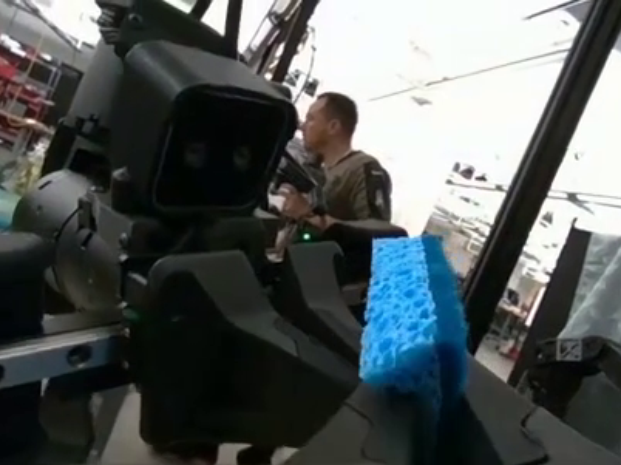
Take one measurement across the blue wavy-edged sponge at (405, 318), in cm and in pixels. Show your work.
Physical size ≈ 1.8 cm
Endpoints: (366, 316), (463, 323)
Size in pixels = √((463 − 366)² + (323 − 316)²) = 97 px
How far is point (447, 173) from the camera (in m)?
4.246
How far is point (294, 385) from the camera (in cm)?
13.9
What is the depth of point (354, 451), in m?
0.062
